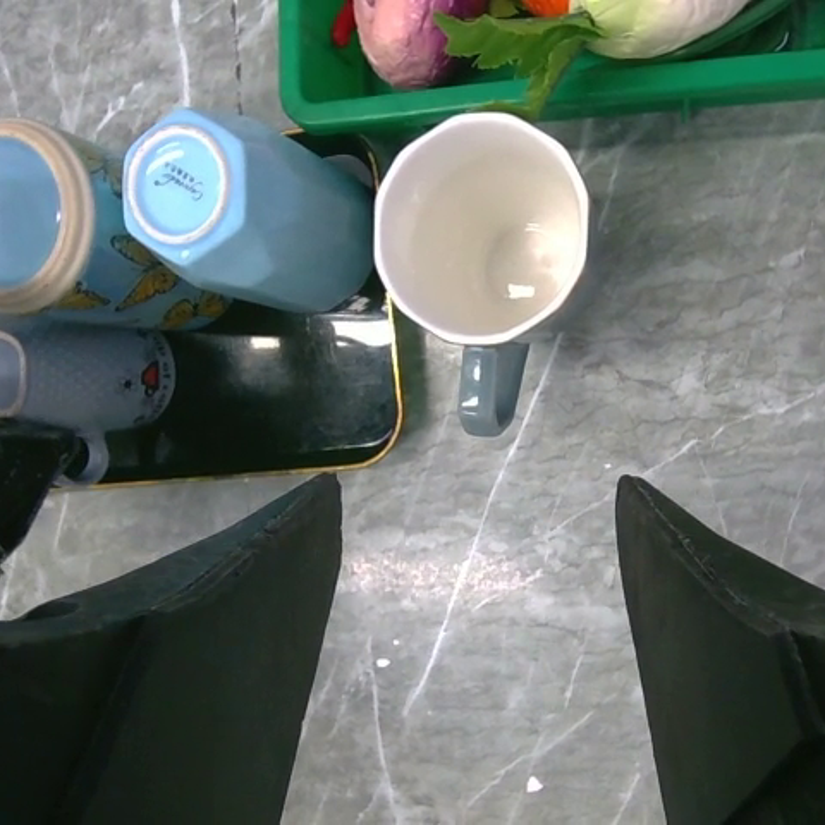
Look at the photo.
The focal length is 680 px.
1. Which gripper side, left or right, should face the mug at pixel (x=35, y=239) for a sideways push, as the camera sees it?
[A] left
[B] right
[A] left
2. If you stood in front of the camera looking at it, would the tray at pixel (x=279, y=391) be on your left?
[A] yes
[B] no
[B] no
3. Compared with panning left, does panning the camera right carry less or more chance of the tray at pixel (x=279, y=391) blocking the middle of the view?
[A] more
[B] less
[B] less
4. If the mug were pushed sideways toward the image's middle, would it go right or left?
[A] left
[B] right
[B] right
